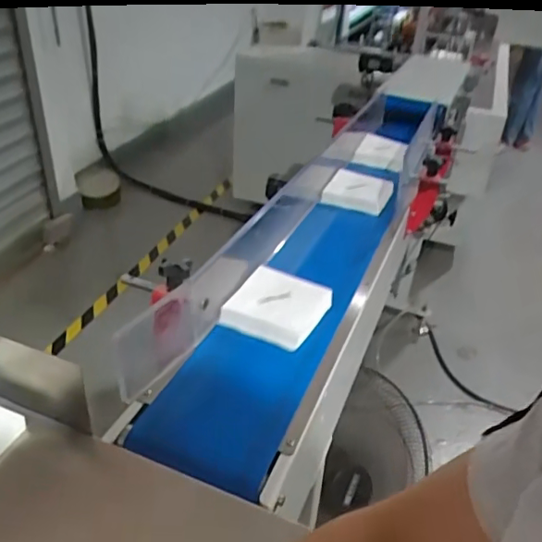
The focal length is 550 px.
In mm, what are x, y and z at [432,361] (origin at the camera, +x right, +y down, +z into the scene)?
(555, 310, 1901)

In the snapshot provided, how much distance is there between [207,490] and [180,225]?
207.6 cm

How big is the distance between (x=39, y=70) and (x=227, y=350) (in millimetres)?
1878

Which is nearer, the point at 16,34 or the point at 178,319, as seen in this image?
the point at 178,319

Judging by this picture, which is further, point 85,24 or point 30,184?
point 85,24

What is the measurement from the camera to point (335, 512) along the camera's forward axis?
1.115m

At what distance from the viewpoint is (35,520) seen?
0.507 metres

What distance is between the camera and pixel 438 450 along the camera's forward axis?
5.488ft

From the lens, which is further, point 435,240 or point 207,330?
point 435,240

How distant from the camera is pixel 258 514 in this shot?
1.710 feet

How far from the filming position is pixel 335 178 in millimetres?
1113

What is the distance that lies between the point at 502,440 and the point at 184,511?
1.131 feet

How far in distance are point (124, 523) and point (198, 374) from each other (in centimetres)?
19.9

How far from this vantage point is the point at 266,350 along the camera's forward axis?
71.7cm

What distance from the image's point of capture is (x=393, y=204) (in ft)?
3.607

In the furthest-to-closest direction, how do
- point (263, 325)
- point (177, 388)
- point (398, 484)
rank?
point (398, 484) > point (263, 325) > point (177, 388)

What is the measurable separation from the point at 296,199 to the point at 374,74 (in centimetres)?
112.9

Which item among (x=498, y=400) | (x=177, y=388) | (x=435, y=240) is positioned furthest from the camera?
(x=435, y=240)

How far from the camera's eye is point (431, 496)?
336 mm

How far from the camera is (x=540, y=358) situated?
1.952 meters

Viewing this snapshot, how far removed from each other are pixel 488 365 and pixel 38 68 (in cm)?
200.4

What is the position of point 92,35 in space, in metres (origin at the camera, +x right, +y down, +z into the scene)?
(-0.808, -1.063, 2.494)

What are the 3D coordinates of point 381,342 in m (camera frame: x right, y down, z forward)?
(0.395, 0.256, 1.973)
